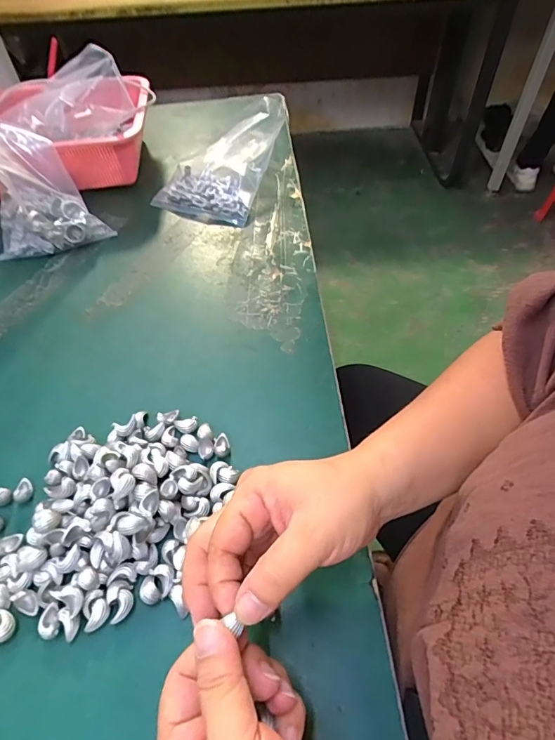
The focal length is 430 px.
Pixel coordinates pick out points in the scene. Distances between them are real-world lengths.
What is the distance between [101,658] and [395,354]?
1.25 meters

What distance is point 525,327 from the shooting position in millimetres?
291

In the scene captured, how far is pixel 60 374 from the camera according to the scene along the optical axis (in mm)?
417

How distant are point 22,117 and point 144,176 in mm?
157

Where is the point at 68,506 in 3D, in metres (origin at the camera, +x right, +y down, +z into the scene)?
(-0.156, 0.102, 0.319)

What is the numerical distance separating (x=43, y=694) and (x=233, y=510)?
0.17 m

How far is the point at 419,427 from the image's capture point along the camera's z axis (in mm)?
272

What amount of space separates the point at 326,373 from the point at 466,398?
133 mm

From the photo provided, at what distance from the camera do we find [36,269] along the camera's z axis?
1.694 ft

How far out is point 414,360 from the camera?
1.38 metres

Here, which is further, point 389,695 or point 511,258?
point 511,258

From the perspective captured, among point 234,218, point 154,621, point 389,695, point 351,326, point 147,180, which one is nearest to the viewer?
point 389,695

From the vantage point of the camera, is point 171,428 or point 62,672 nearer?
point 62,672

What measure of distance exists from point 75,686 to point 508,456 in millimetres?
290

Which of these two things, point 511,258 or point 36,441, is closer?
point 36,441

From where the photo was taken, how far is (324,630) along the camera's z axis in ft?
0.89

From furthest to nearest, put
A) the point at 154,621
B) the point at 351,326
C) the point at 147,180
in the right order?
1. the point at 351,326
2. the point at 147,180
3. the point at 154,621

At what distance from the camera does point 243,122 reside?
22.53 inches

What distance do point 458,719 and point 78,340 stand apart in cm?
42.6

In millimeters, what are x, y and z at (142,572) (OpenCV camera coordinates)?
(-92, 138, 291)

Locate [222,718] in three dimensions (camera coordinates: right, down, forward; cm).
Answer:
(-2.3, 14.7, 18.0)

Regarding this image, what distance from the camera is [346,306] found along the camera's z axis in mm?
1456

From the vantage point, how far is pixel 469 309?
4.784ft
